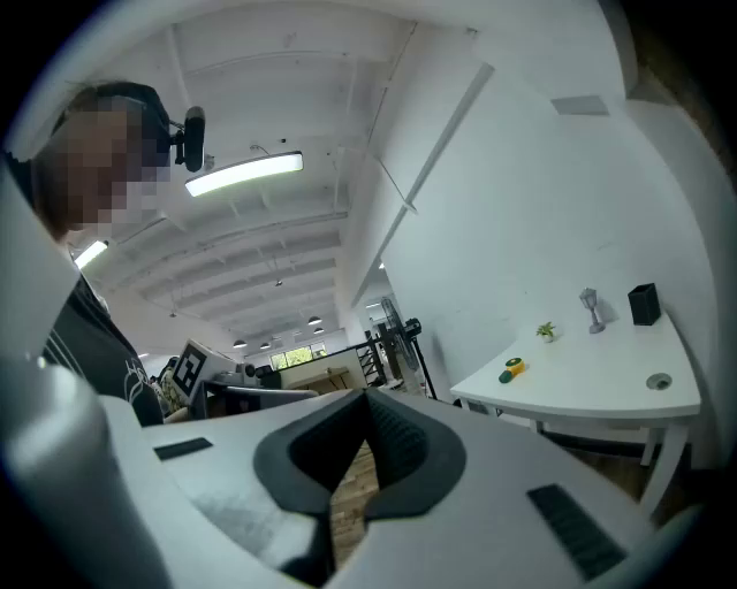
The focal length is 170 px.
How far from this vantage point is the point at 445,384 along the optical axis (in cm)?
158.0

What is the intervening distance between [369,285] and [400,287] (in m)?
1.41

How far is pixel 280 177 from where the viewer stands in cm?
194.6

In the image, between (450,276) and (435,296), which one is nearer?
(450,276)

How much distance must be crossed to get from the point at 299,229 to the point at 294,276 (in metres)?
1.44

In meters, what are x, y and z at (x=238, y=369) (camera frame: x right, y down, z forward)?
(-0.177, 0.100, 0.194)

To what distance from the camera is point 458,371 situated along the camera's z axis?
1.36 meters

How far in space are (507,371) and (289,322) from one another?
211.69 inches

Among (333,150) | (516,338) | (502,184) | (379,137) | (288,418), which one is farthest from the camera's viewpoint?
(333,150)

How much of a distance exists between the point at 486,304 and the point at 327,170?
8.379ft

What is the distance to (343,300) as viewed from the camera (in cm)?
468.2

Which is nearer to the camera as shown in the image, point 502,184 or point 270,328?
point 502,184

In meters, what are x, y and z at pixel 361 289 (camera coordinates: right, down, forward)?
(-0.158, -0.149, 3.478)

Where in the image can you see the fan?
(393, 328)

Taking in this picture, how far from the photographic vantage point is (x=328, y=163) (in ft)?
6.59

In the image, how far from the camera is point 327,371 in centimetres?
249.2

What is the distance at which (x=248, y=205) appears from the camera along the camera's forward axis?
214.2 cm

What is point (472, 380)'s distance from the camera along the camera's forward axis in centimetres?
65.6
